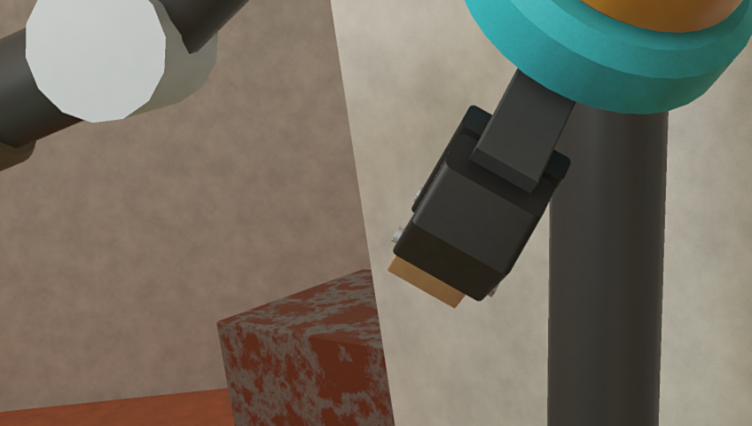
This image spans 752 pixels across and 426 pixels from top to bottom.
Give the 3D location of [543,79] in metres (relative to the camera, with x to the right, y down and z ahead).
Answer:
(0.041, -0.033, 0.282)

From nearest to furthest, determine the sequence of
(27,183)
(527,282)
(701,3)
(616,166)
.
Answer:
(701,3) → (616,166) → (527,282) → (27,183)

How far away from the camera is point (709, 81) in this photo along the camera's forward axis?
11.35 inches

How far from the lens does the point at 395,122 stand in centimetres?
85.9

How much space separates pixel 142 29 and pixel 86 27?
0.98 inches

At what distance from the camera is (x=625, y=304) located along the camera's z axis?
479mm

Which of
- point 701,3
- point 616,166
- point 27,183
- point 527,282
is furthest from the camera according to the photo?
point 27,183

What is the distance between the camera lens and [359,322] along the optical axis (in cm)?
228.6

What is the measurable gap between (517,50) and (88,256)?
362.0 centimetres

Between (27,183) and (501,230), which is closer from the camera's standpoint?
(501,230)

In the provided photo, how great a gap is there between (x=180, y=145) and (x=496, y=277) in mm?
3443

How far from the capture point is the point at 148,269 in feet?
12.280

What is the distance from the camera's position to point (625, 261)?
476 mm

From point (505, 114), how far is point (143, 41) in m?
0.242

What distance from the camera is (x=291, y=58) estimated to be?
3557 mm

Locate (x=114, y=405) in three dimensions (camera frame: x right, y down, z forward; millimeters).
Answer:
(-868, 638, 3785)

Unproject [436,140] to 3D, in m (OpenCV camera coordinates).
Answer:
(0.044, -0.053, 0.832)

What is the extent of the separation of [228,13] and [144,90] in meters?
0.052

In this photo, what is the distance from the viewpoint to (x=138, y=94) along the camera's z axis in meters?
0.484

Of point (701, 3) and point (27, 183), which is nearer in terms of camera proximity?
point (701, 3)

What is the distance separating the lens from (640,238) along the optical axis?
0.475m

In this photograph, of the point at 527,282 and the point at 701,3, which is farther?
the point at 527,282

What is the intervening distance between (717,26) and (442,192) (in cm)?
8.1
